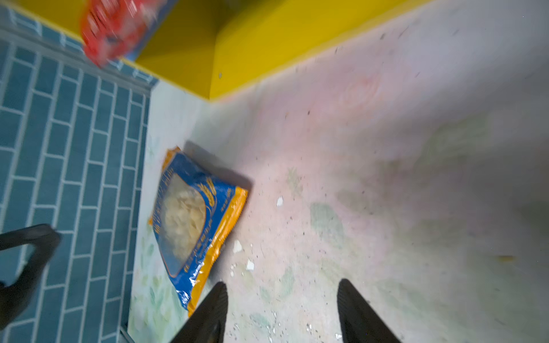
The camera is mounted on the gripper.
Must the jaws be moved left so they line up with the blue pasta bag at pixel (193, 219)? Reply YES or NO. -> YES
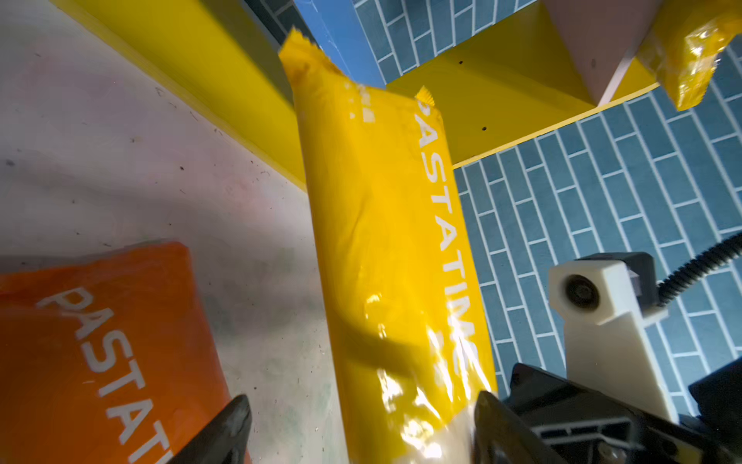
Must the jaws be moved left so they line up with the pack? Reply YES or NO. -> NO
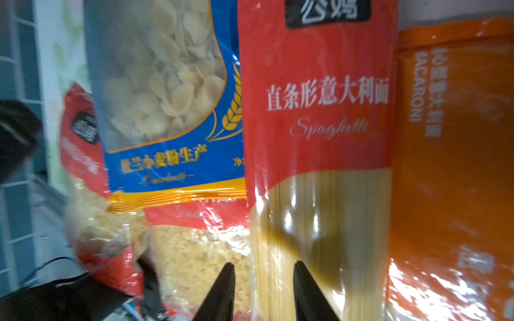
Must the jaws be moved left so they line up with the red spaghetti pack at pixel (320, 97)? Reply YES or NO. -> NO
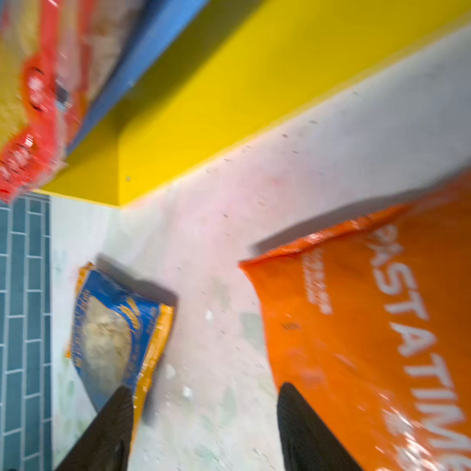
Must the jaws be moved left so they line up with the orange PASTATIME bag at pixel (450, 326)? Reply YES or NO. -> NO
